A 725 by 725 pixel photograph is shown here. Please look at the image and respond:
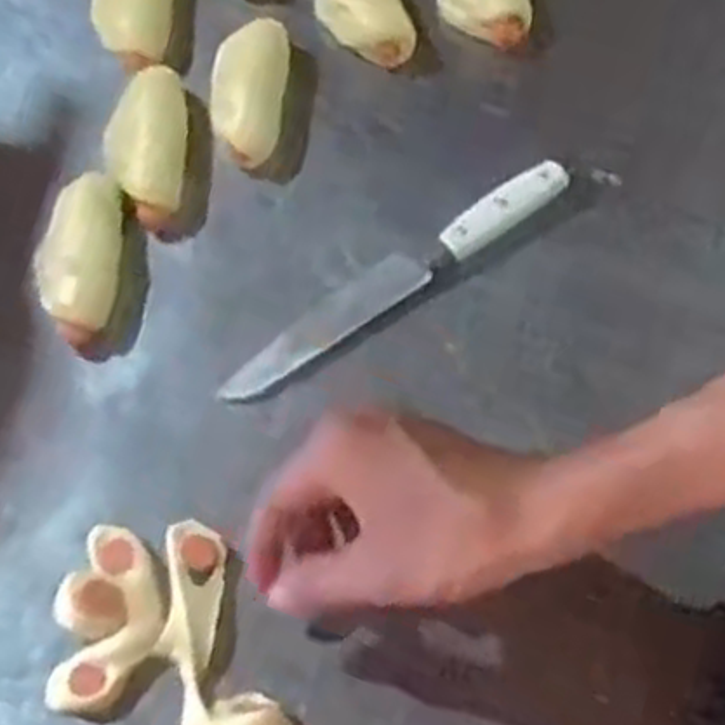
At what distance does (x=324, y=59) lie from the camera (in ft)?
2.23

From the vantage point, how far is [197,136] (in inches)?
25.46

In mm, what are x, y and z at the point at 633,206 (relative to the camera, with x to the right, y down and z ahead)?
(145, -84, 648)

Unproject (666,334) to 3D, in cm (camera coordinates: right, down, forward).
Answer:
(15.5, -1.4, 62.1)

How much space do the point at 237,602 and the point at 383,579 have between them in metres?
0.11

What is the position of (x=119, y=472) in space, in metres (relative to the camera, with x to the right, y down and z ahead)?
(-0.119, 0.053, 0.595)

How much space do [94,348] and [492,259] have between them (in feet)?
0.68

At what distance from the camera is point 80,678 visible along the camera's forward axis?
543mm

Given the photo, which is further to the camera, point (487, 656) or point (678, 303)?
point (678, 303)

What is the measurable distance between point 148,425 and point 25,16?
26.9cm

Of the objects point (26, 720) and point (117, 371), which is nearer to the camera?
point (26, 720)

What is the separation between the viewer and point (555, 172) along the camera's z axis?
62.3 cm

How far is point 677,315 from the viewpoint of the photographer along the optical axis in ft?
2.05

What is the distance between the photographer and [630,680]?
54.6 centimetres

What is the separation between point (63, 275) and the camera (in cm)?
61.3

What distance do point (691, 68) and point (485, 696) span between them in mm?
367

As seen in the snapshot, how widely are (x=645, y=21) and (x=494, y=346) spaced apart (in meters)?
0.23

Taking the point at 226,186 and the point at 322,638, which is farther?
the point at 226,186

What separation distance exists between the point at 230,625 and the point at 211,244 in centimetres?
19.7

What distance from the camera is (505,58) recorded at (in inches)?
26.47

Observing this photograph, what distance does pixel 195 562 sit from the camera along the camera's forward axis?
0.56 m
